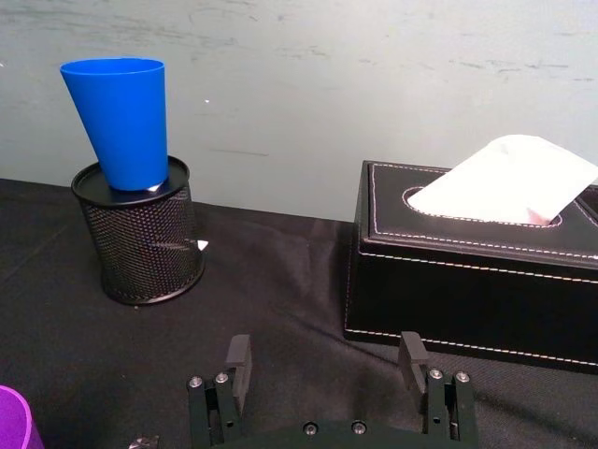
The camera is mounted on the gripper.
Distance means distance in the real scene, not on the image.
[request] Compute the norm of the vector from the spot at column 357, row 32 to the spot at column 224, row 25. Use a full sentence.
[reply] distance from the spot at column 357, row 32 to the spot at column 224, row 25 is roughly 208mm
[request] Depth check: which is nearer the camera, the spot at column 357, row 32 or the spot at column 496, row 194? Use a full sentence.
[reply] Of the spot at column 357, row 32 and the spot at column 496, row 194, the shallower in depth is the spot at column 496, row 194.
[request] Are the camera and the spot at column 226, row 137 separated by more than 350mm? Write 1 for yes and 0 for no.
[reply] 1
